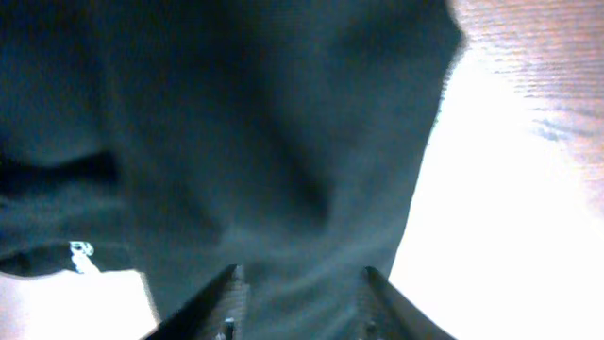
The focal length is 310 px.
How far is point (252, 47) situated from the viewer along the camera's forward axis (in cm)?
12.1

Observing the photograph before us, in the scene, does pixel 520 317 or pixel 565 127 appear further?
pixel 520 317

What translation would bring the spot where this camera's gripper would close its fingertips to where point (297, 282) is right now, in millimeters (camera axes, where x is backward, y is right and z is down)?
(-91, -1, 34)

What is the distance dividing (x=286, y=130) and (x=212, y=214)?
0.178 ft

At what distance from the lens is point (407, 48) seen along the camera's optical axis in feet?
0.41

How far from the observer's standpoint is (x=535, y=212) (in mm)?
192

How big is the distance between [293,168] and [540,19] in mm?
124

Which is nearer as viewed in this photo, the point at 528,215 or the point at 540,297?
the point at 528,215

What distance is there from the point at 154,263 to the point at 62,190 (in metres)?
0.06

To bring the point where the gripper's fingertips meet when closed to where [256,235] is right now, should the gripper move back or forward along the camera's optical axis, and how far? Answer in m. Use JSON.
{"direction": "forward", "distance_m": 0.059}

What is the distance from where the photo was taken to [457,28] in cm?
12.9

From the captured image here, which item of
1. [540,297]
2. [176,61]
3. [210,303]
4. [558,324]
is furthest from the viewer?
[558,324]

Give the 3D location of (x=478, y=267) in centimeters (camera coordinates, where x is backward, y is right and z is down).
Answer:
(-22.2, 13.1, 7.2)

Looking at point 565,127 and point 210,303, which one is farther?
point 565,127

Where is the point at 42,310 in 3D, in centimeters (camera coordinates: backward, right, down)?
(-24.1, -20.3, 11.2)

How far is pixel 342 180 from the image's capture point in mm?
152

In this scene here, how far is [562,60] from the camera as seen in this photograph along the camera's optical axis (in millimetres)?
138

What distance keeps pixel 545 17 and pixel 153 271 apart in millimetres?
220

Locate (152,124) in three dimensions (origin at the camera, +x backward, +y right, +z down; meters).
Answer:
(-0.132, -0.064, -0.020)

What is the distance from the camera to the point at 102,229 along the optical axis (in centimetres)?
15.6

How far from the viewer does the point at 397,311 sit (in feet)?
0.21

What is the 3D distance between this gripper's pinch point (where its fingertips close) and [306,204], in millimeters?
62

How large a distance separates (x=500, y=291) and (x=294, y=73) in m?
0.24

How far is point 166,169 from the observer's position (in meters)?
0.14

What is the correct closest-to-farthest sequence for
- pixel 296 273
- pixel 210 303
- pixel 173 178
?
pixel 210 303, pixel 173 178, pixel 296 273

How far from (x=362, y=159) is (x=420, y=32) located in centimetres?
6.0

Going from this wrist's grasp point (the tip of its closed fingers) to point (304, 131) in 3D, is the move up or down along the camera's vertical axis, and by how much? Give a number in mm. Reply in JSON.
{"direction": "up", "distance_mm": 52}
